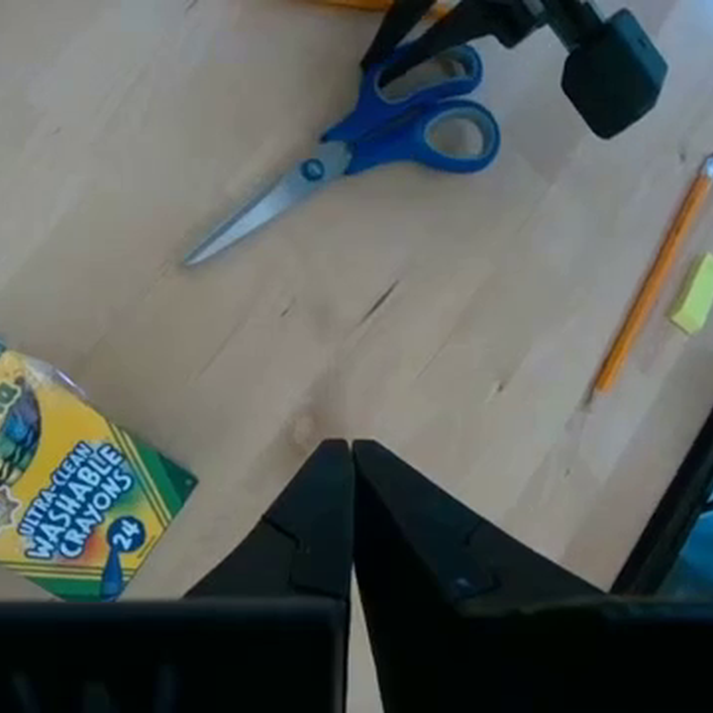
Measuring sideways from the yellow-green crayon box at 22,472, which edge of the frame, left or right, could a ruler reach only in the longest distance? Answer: right
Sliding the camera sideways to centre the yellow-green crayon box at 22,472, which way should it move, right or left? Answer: left
